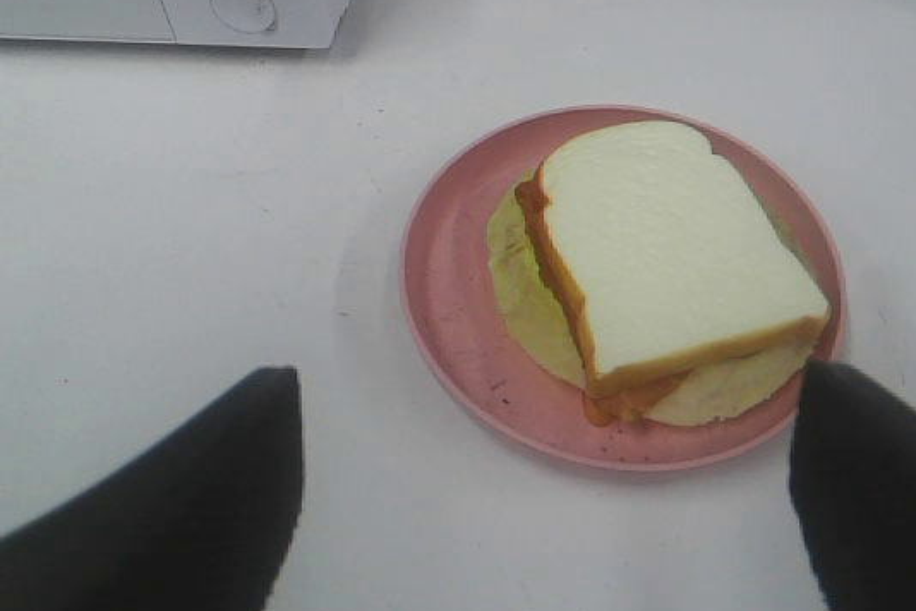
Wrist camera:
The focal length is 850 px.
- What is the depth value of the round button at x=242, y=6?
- The round button at x=242, y=6 sits about 49.2 centimeters away.
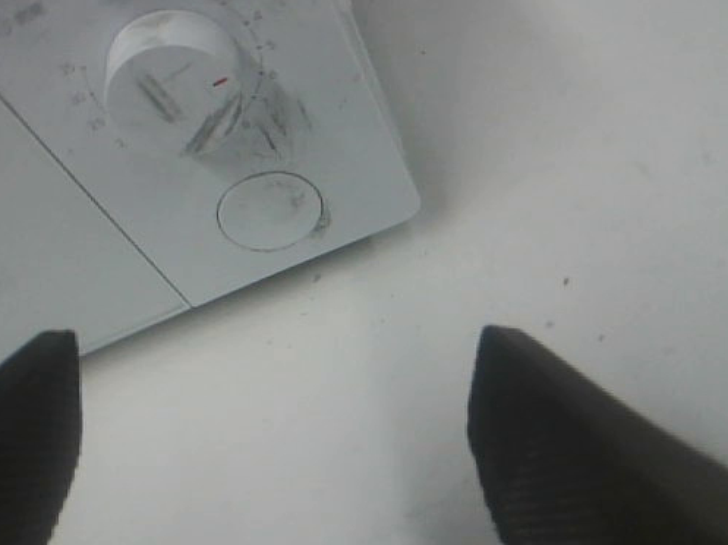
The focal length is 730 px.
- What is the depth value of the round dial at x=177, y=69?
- The round dial at x=177, y=69 sits about 18.3 centimeters away.
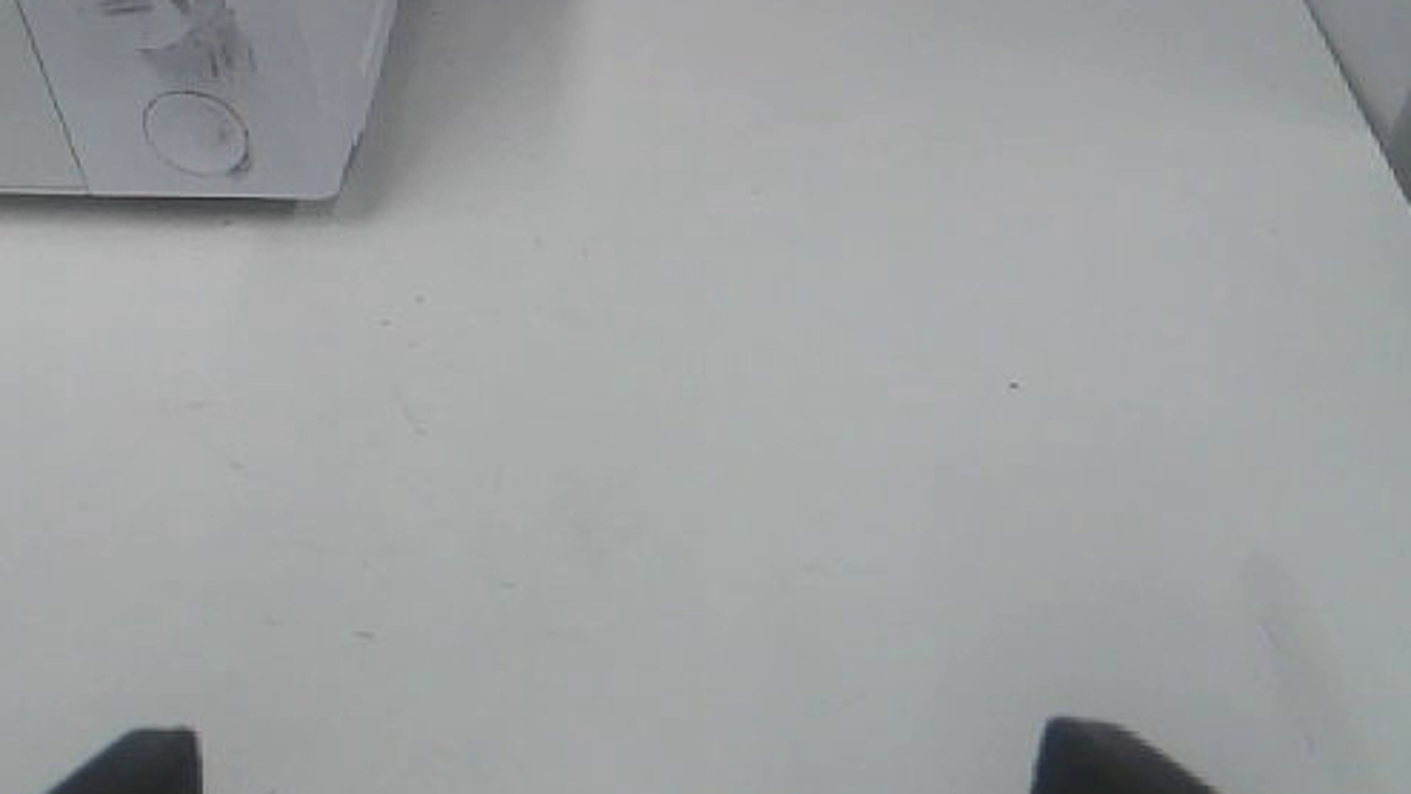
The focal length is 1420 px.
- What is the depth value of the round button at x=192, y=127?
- The round button at x=192, y=127 sits about 50.0 centimeters away.
